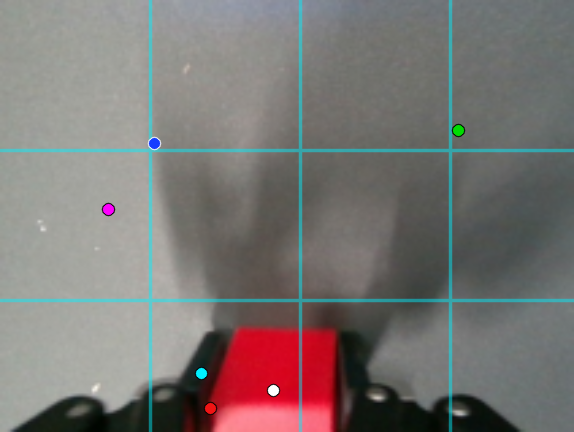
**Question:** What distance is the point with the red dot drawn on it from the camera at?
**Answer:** 4.9 inches.

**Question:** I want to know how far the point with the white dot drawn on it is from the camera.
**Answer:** 5.0 inches.

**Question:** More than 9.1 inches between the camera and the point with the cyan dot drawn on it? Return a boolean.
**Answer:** False

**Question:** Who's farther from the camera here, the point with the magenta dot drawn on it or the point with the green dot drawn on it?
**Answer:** The point with the magenta dot drawn on it.

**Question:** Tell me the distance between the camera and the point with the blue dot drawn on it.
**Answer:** 5.4 inches.

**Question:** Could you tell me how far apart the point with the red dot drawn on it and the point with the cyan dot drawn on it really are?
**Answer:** 0.5 inches.

